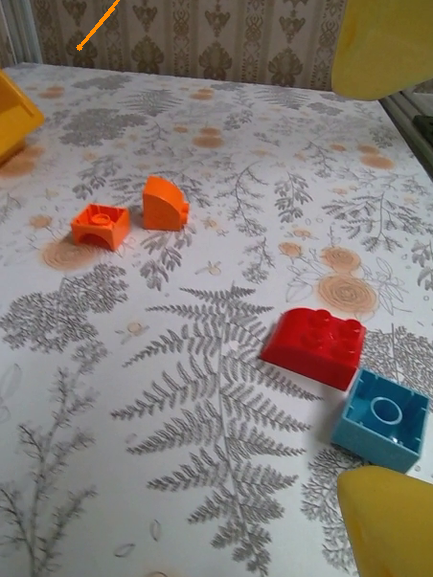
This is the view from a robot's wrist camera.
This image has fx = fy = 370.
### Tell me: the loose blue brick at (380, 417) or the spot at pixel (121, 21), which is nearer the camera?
It's the loose blue brick at (380, 417).

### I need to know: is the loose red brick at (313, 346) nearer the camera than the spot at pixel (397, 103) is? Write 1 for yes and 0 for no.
1

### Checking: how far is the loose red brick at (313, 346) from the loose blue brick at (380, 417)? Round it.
I get 0.04 m.

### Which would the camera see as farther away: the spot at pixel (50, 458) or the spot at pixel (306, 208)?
The spot at pixel (306, 208).

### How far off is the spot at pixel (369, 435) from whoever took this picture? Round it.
0.15 m.

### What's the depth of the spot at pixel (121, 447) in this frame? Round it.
The depth is 0.16 m.

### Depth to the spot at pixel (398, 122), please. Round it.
It's about 0.58 m away.

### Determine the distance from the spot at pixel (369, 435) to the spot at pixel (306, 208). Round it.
That's roughly 0.23 m.

